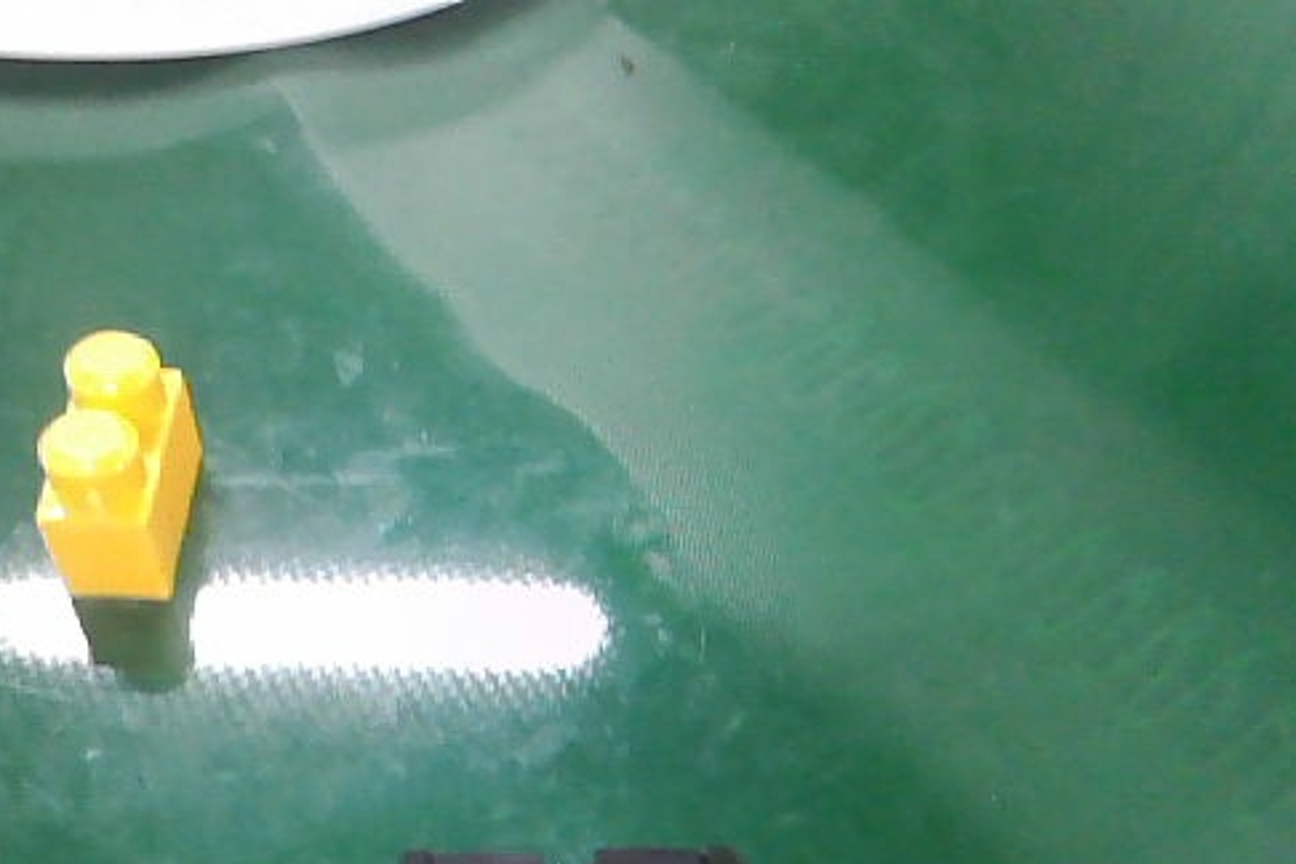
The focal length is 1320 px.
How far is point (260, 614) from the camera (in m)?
0.397
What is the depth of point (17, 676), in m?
0.379
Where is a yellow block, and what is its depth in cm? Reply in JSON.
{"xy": [124, 454], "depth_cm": 36.3}
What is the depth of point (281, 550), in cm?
41.1
